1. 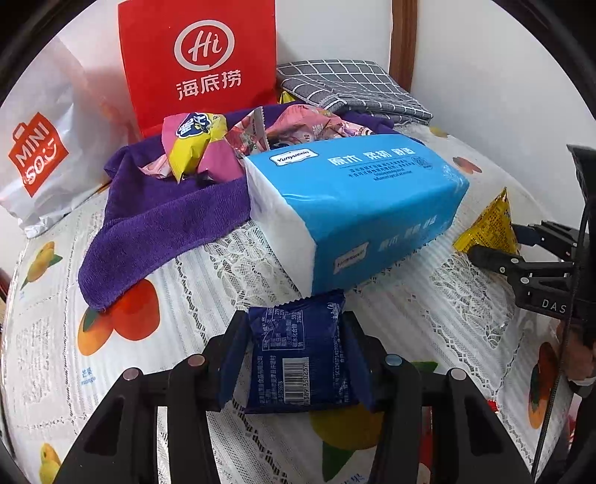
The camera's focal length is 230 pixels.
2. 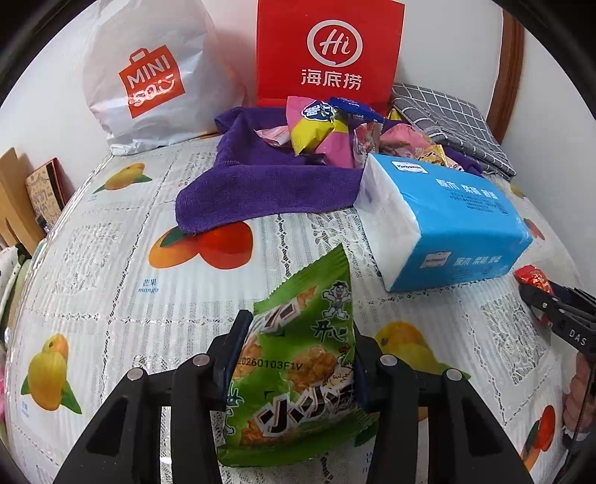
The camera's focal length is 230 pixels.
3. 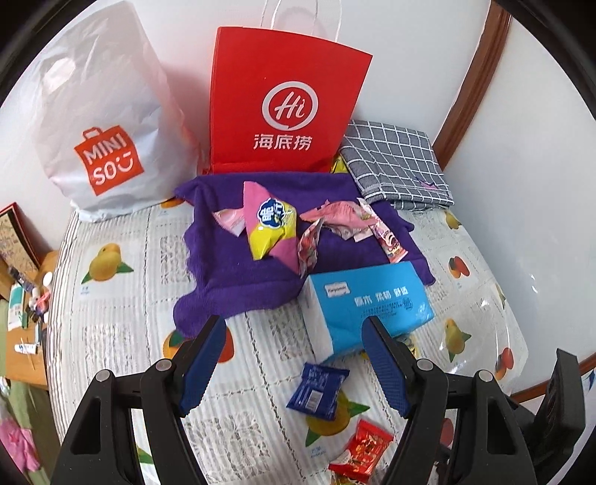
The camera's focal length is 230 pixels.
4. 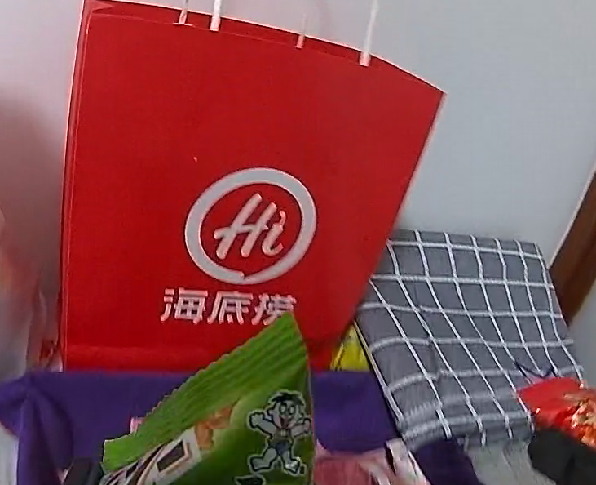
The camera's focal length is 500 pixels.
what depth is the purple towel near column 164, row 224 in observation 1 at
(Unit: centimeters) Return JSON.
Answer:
{"result_cm": 13.7}
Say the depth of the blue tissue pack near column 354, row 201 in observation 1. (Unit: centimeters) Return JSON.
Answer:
{"result_cm": 10.4}
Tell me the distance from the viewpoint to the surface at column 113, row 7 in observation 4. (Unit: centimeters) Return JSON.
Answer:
{"result_cm": 30.2}
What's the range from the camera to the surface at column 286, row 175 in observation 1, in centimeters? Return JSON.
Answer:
{"result_cm": 11.6}
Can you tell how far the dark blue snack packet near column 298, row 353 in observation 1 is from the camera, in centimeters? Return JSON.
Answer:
{"result_cm": 10.0}
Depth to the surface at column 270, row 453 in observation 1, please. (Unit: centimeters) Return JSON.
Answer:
{"result_cm": 7.9}
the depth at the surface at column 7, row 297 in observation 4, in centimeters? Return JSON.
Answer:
{"result_cm": 28.3}
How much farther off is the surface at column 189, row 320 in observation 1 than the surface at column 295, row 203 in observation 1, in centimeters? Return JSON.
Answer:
{"result_cm": 2.2}
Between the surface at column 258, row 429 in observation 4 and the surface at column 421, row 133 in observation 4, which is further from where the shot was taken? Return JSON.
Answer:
{"result": "surface at column 421, row 133 in observation 4"}
